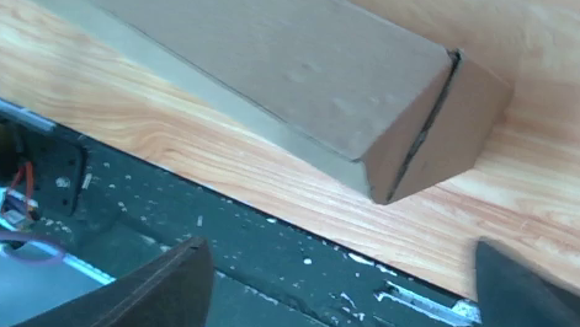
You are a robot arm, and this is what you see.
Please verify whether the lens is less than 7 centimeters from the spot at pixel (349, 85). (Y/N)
N
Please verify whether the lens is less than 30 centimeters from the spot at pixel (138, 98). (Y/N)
N
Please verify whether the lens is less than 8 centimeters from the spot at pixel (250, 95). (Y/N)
N
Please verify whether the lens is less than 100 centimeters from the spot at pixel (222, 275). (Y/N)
Y
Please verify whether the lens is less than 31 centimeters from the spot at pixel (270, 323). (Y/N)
N
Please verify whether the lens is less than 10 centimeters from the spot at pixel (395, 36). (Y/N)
N
